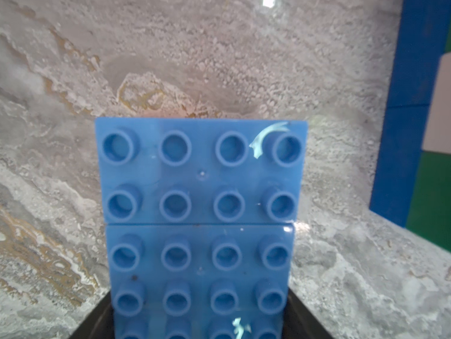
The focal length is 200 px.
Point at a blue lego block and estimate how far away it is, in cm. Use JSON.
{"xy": [198, 280], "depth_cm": 6.8}
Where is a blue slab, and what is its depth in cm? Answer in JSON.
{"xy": [405, 120], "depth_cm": 8.4}
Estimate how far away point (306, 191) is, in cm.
10.3
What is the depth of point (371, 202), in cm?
10.3
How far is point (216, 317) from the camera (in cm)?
7.1
